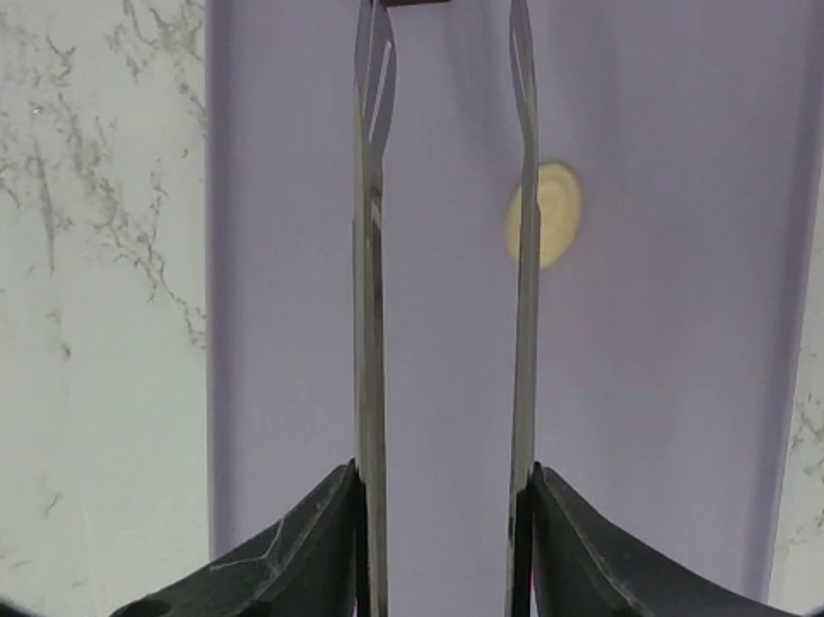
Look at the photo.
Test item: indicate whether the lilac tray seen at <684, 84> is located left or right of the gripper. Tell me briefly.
My answer: right.
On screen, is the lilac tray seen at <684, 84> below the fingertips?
No.
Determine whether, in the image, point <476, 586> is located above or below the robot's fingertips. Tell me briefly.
In the image, point <476, 586> is below the robot's fingertips.
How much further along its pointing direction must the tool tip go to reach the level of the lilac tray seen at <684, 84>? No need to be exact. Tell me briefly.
161 mm forward.
